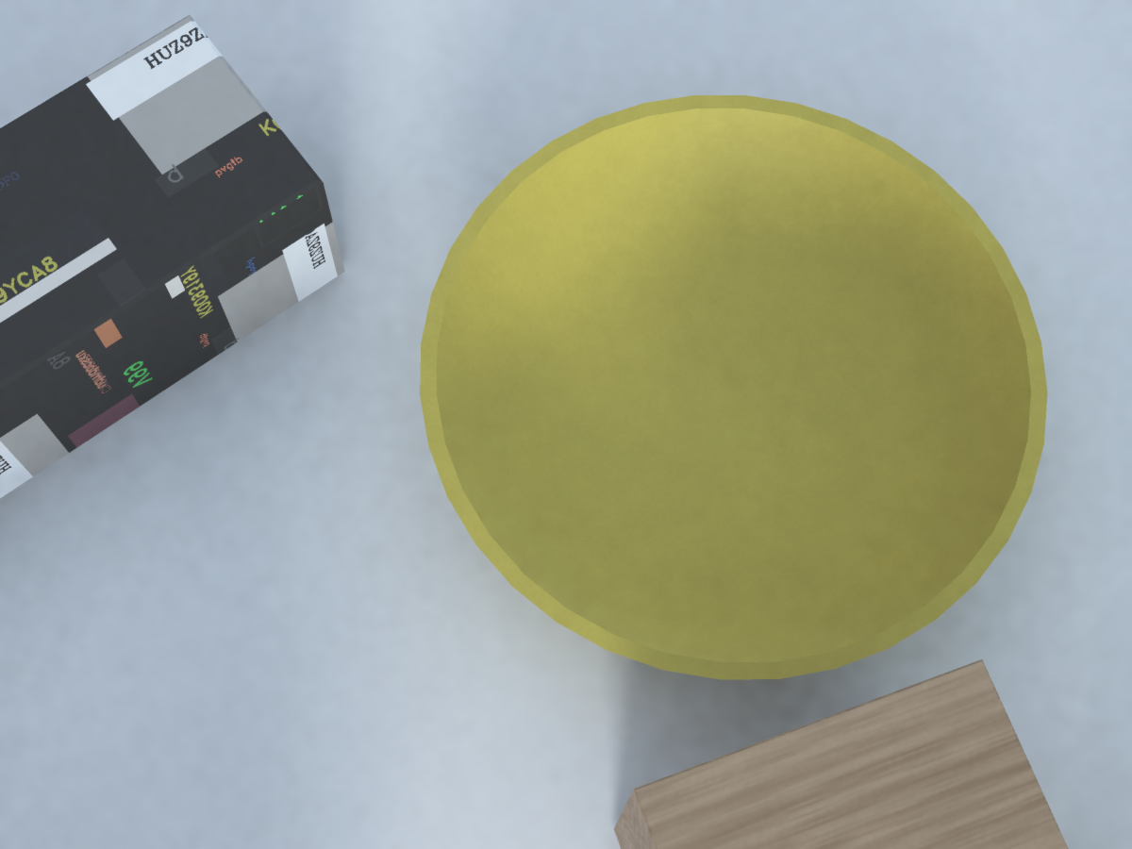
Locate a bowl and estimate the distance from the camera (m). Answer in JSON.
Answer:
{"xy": [733, 387], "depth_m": 0.318}

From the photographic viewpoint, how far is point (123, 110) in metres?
0.296

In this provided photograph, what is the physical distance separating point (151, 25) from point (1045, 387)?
19.9cm

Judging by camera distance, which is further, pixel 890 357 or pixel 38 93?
pixel 38 93

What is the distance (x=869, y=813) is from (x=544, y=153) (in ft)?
0.456

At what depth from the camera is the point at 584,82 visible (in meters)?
0.345

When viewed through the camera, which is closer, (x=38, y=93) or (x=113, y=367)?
(x=113, y=367)

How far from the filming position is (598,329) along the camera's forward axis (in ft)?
1.054

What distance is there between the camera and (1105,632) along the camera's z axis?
1.008 ft

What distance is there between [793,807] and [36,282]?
0.512ft

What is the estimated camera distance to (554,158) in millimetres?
311

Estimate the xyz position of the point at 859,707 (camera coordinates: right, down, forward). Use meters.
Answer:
(0.044, 0.042, 0.244)

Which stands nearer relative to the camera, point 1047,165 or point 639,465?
point 639,465

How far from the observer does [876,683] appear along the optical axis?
0.994 feet

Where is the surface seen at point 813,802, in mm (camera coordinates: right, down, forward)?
(36, 55, 239)

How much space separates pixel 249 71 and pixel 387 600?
119 mm

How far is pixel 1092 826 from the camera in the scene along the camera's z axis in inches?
11.61

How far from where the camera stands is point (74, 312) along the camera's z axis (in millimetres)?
282
